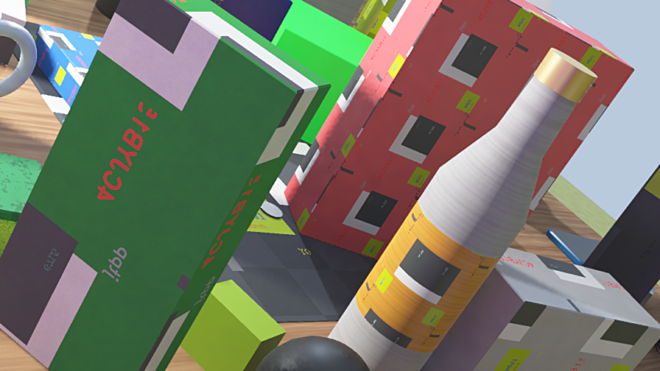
In this picture, how far from the camera is the bottle at (460, 227)? I need it in millimetres. Reply in plain English.
Roughly 505 millimeters.
Say how far the box at (434, 112) is from the block at (231, 331). I need it in millimetres. Reply in plain English.
I get 264 millimeters.
The coin at (271, 210) — depth? I need it in millimetres. Reply in plain English.
Roughly 693 millimeters from the viewpoint.
Camera distance of the block at (231, 331)? I need it in millimetres. Reply in plain English.
Approximately 473 millimeters.
Which one's nearer, the point at (109, 65) or the point at (618, 285)? Reply in plain English.
Should be the point at (109, 65).
How much farther off is the box at (434, 112) than the point at (121, 252)? I need it in millimetres. Reply in plain English.
The gap is 267 millimeters.
Say the depth of the point at (383, 25). I need it in millimetres. Reply in plain English.
Approximately 681 millimeters.
Please report the distance between the lens and the point at (439, 7). I need it in millimetres. Reply in plain English.
Maybe 618 millimeters.
